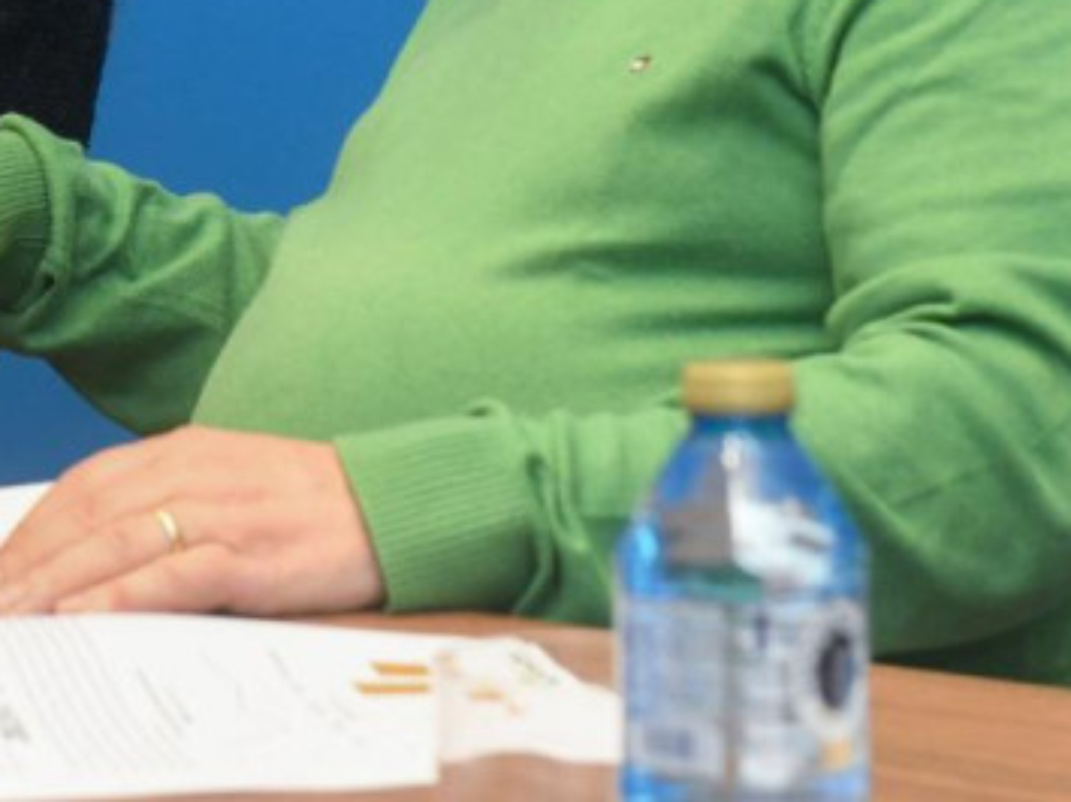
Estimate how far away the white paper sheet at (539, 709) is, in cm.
216.4
